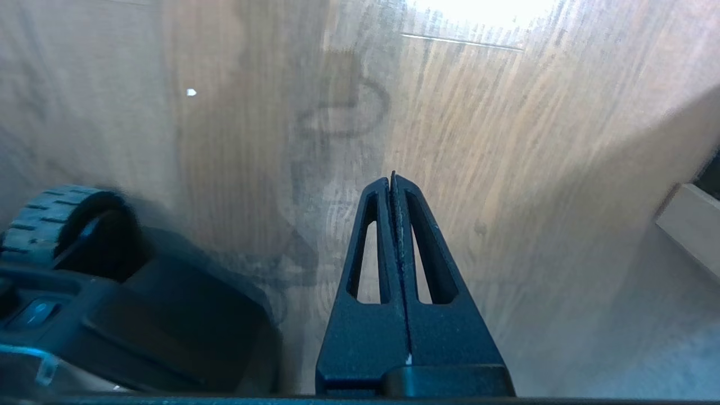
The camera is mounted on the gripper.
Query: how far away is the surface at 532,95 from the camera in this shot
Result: It's roughly 39.5cm from the lens.
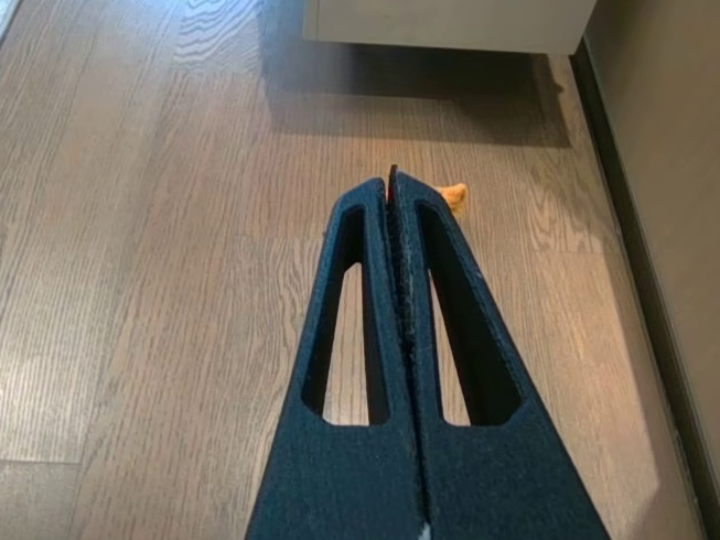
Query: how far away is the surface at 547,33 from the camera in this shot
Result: It's roughly 96.0cm from the lens.
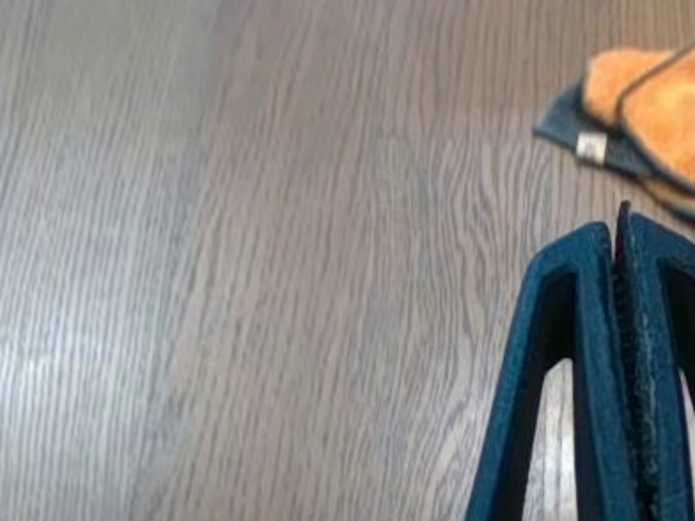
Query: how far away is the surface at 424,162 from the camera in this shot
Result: It's roughly 82.4cm from the lens.
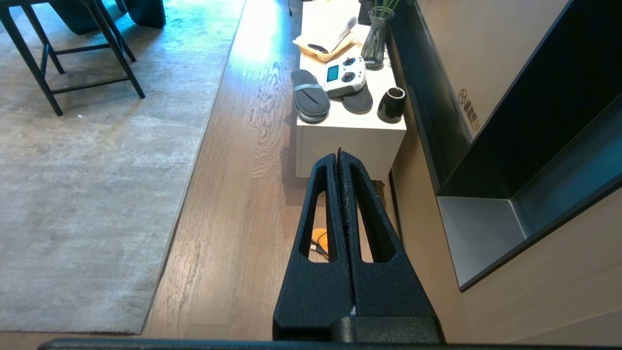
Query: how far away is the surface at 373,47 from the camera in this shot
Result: It's roughly 125.3cm from the lens.
